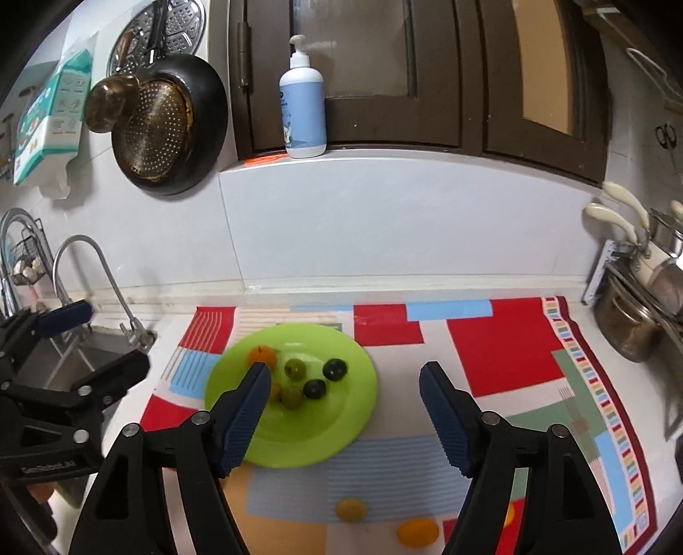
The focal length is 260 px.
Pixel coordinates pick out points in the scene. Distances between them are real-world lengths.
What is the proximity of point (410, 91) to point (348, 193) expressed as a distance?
20.5 centimetres

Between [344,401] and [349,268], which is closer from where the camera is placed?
[344,401]

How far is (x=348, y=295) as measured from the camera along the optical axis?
41.9cm

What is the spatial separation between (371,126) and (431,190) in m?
0.137

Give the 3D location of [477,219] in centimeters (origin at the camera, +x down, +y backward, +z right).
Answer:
(-11.3, -35.2, 20.1)

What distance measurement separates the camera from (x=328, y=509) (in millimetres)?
191

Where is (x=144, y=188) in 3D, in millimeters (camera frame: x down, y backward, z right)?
(-162, -295, -311)

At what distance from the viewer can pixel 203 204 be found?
34.4cm

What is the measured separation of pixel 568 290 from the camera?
0.401 m

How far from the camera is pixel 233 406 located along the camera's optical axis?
80 mm

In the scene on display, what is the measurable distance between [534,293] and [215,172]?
0.578 metres

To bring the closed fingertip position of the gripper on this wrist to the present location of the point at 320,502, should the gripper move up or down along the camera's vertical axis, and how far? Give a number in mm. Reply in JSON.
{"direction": "down", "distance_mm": 169}

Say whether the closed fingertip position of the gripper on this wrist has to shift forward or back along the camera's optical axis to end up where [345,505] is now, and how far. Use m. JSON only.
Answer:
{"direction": "forward", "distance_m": 0.051}

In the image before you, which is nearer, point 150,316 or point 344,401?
point 344,401

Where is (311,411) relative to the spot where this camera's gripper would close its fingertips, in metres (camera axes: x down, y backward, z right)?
(0.101, -0.155, -0.040)

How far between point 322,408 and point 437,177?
0.333m

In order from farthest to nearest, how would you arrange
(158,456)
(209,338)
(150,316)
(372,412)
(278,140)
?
1. (150,316)
2. (209,338)
3. (278,140)
4. (372,412)
5. (158,456)

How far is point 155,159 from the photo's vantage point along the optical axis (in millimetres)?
257

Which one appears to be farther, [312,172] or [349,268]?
[349,268]

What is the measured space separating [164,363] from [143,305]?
19.3 centimetres

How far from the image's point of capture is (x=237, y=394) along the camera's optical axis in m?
0.087

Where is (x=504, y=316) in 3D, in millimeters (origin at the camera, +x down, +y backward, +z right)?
(40, -393, 275)

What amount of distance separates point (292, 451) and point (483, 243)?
39.5cm

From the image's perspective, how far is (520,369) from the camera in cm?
31.0

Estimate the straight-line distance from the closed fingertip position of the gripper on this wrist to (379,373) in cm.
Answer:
21.9

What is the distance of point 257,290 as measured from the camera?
1.399 ft

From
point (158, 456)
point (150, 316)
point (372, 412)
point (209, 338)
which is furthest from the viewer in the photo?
point (150, 316)
